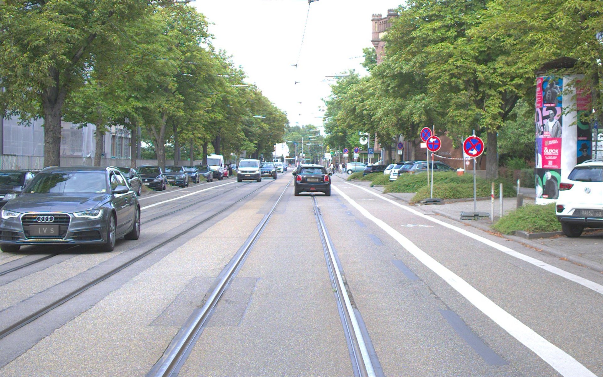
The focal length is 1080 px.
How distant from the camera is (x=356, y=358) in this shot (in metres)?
8.43

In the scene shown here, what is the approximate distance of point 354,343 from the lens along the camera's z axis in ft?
29.8

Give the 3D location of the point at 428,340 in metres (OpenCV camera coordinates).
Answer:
(1.11, 1.33, 9.26)

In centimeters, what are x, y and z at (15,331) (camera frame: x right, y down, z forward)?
(-255, 131, 966)

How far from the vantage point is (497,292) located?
13.0m

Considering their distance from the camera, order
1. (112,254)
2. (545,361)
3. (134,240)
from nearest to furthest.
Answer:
(545,361) → (112,254) → (134,240)

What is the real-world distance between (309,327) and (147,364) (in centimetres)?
221

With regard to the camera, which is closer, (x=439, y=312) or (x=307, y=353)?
(x=307, y=353)

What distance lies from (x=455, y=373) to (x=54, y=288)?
648 cm

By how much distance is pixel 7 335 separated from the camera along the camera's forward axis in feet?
30.9

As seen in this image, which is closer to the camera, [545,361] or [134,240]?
[545,361]

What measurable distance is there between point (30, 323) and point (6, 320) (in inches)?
12.1

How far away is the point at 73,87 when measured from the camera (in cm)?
3773

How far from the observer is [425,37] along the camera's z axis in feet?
145

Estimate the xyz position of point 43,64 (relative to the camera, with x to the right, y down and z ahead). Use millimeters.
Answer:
(-7859, -3662, 33044)

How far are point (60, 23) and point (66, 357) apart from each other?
26065 mm

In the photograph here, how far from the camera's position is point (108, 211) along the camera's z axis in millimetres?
18190

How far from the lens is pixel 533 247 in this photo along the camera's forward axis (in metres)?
20.6

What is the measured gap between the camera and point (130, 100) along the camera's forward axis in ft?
165

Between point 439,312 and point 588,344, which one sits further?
point 439,312

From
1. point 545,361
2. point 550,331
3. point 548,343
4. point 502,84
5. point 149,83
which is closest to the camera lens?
point 545,361

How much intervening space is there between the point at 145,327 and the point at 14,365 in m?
1.98

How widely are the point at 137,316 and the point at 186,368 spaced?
2.70 metres
